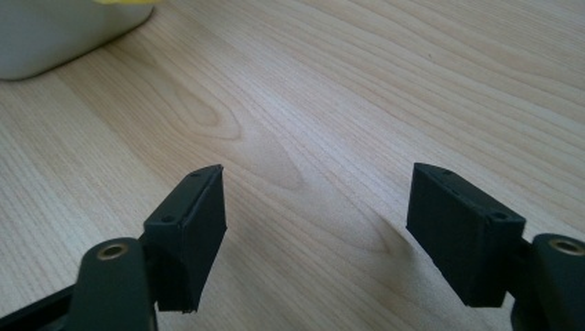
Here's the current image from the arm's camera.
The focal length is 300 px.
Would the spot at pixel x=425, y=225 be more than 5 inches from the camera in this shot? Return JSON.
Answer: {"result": false}
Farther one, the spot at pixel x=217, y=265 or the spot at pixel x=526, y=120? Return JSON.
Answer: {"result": "spot at pixel x=526, y=120"}
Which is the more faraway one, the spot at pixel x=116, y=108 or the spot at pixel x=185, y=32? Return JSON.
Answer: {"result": "spot at pixel x=185, y=32"}
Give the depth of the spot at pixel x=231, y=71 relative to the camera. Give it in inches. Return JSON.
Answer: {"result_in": 6.1}
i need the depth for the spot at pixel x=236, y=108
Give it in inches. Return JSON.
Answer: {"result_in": 5.6}
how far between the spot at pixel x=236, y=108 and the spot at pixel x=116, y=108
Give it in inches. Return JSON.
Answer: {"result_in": 2.3}
